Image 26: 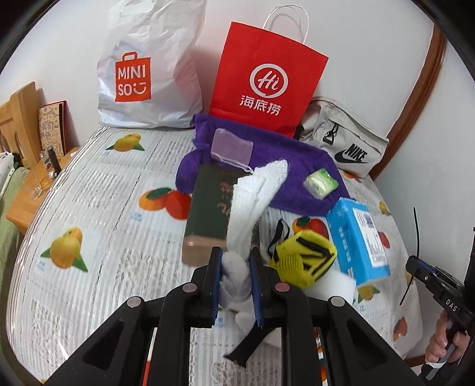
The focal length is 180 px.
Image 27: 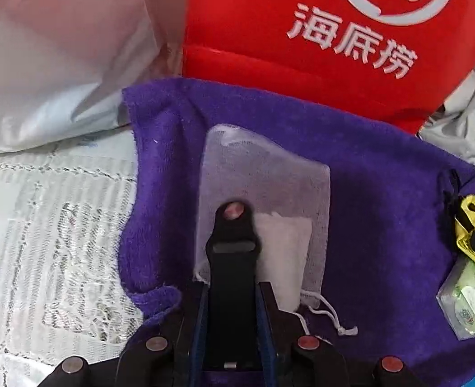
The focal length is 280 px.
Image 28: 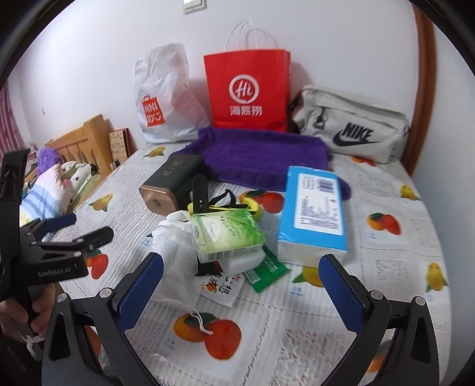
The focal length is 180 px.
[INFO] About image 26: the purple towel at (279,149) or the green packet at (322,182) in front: the green packet
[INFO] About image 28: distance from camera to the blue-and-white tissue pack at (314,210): 23.0cm
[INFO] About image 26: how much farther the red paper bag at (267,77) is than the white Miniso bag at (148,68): 9.5cm
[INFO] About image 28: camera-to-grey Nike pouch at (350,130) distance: 39.6cm
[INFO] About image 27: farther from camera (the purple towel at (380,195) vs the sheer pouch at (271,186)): the purple towel
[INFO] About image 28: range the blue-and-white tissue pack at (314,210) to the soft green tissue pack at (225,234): 12.3cm
